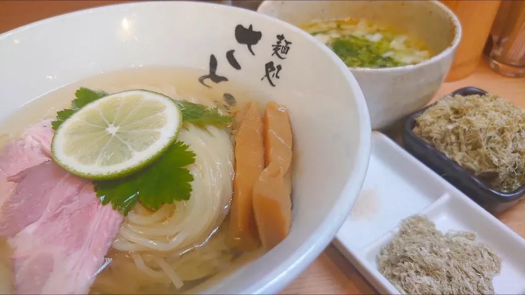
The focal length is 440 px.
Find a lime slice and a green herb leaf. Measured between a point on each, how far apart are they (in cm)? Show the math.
Lime slice: at (117, 134), depth ≈ 16.6 cm
Green herb leaf: at (151, 183), depth ≈ 15.8 cm
Gap across the image ≈ 2.3 cm
Depth gap = 16.6 − 15.8 = 0.8 cm
Total distance = √(gap across the image² + depth gap²) = √(2.3² + 0.8²) = 2.4 cm
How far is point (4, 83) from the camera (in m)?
0.199
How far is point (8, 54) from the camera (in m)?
0.198
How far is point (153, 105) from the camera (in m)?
0.175
